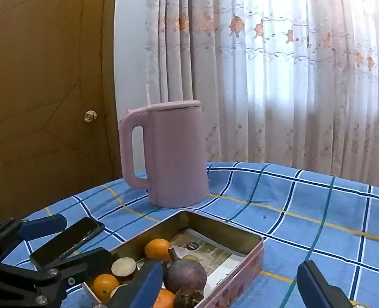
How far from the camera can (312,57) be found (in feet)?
3.929

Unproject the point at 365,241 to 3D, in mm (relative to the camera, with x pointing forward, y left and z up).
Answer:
(266, -278, -129)

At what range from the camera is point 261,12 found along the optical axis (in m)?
1.062

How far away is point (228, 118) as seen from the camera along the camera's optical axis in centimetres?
115.1

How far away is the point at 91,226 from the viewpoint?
0.405 metres

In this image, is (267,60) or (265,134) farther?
(265,134)

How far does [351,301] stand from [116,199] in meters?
0.490

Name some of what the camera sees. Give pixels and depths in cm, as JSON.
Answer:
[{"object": "brown wooden door", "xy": [46, 88], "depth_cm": 92.8}]

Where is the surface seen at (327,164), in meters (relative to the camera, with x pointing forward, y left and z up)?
(1.285, -0.879, -0.032)

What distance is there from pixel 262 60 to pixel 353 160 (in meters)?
1.039

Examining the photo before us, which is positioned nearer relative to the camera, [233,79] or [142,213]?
[142,213]

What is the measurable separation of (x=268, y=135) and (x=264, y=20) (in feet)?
2.248

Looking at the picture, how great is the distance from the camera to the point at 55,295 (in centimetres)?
8.9

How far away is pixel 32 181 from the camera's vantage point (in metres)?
0.954

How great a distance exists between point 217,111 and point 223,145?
183 millimetres

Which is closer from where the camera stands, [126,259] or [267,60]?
[126,259]

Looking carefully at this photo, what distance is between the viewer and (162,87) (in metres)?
1.005

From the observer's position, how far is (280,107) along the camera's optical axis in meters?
1.217
